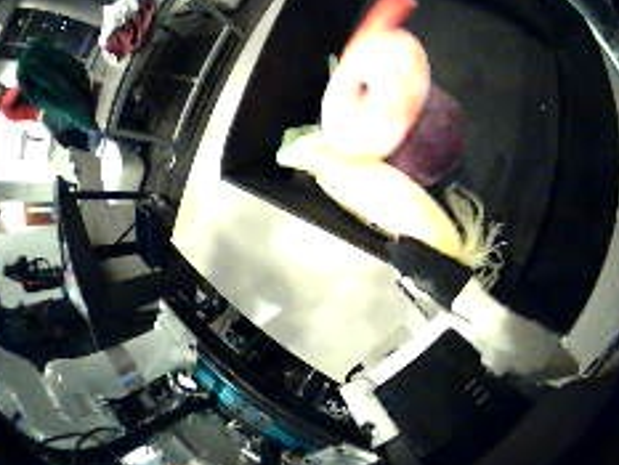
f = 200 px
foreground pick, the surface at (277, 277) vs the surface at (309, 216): surface at (309, 216)
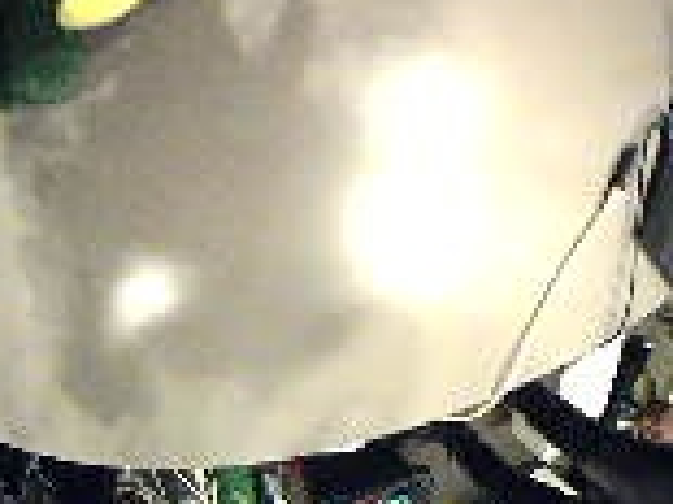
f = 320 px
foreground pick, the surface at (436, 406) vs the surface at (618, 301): surface at (436, 406)
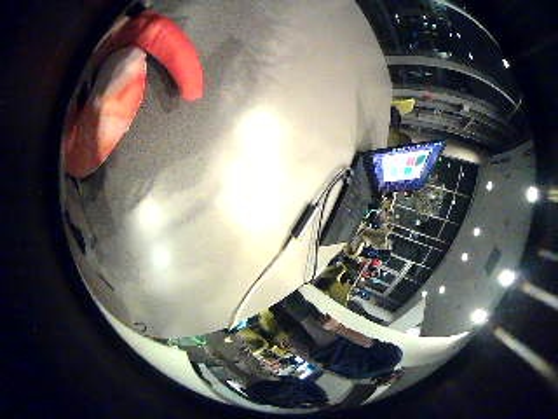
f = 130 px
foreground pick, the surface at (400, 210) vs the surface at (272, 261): surface at (272, 261)
